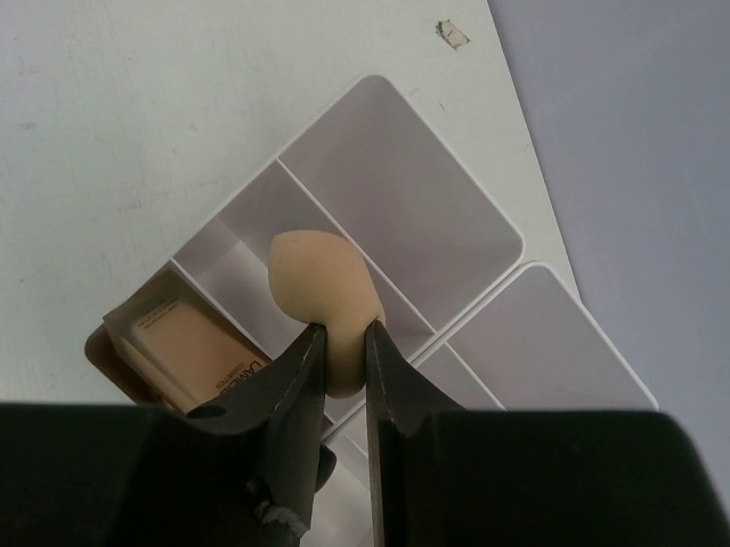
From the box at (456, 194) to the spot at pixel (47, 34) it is 24.6 cm.
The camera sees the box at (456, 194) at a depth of 18.3 cm.
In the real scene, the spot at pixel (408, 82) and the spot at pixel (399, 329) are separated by 22.6 cm, point to point.
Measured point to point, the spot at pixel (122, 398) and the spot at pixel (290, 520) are 19.3 cm apart.
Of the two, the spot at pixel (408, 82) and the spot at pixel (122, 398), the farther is the spot at pixel (408, 82).
